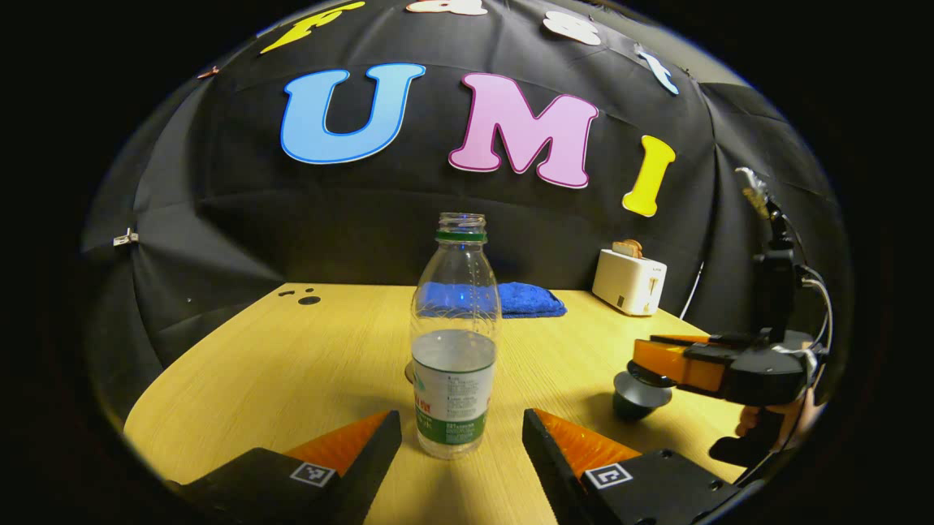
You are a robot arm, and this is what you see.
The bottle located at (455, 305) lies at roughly 148 mm from the camera.
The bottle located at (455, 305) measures 54 mm across.
